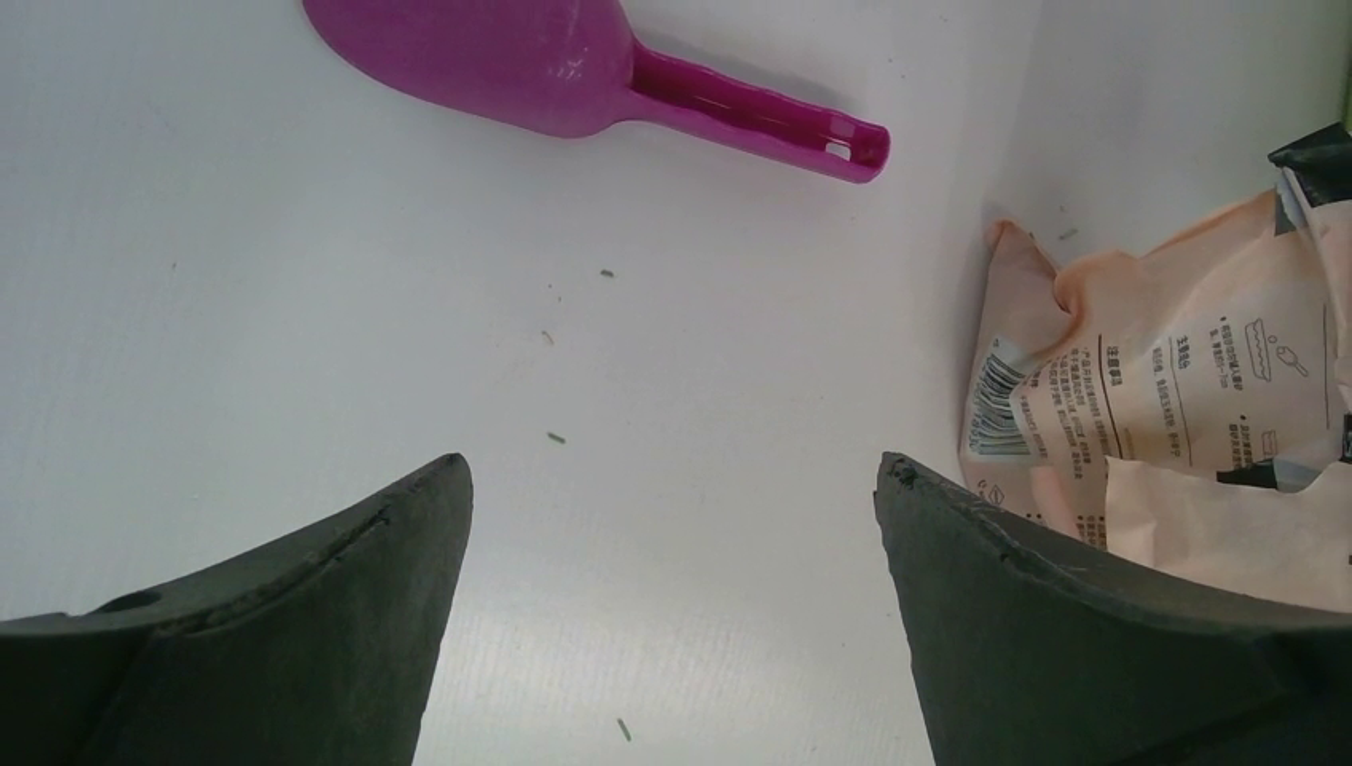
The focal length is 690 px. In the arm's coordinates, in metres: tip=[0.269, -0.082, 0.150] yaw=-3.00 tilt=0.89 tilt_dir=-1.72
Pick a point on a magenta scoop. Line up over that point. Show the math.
Magenta scoop: pixel (538, 64)
Going straight down, the gripper lands at: (561, 414)
Gap right in the image ≈ -0.012 m
Gap up in the image ≈ 0.127 m
Image right, in the arm's axes = (cos(yaw), sin(yaw)) = (cos(-3.00), sin(-3.00)) = (-0.990, -0.141)
Image up, in the arm's axes = (-sin(yaw), cos(yaw)) = (0.141, -0.990)
Move = gap right × image right + gap up × image up = -0.012 × (-0.990, -0.141) + 0.127 × (0.141, -0.990) = (0.030, -0.124) m
Goal = tip + move = (0.269, -0.082) + (0.030, -0.124) = (0.299, -0.206) m
Length of the move = √(0.030² + (-0.124)²) = 0.128 m
Lined up already (within 0.02 m)? 0.128 ≥ 0.02, so no
